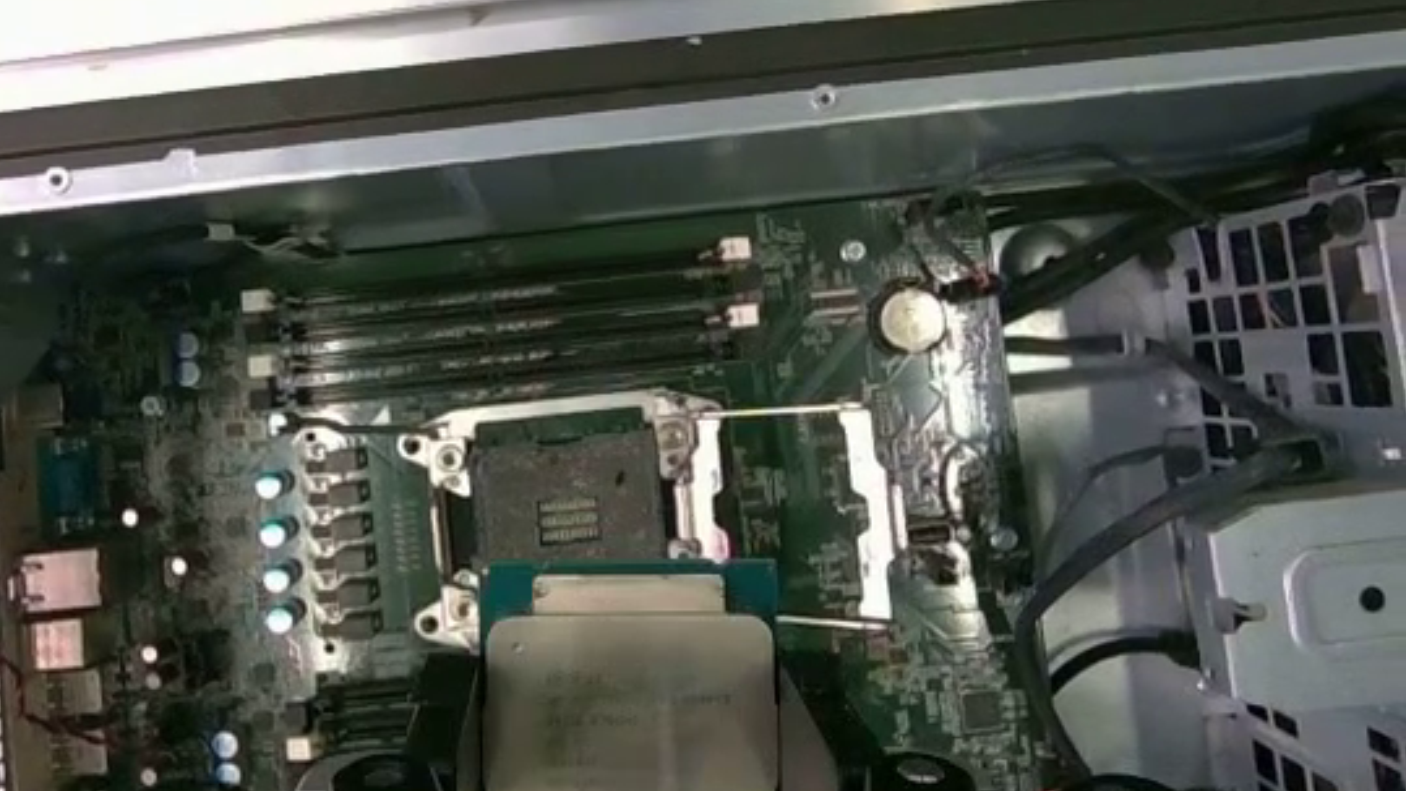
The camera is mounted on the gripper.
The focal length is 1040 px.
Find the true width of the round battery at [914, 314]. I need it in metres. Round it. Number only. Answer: 0.02
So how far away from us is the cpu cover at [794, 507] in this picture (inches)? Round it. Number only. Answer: 13
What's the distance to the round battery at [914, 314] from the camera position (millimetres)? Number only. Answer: 322
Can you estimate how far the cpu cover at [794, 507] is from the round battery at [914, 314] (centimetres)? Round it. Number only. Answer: 7
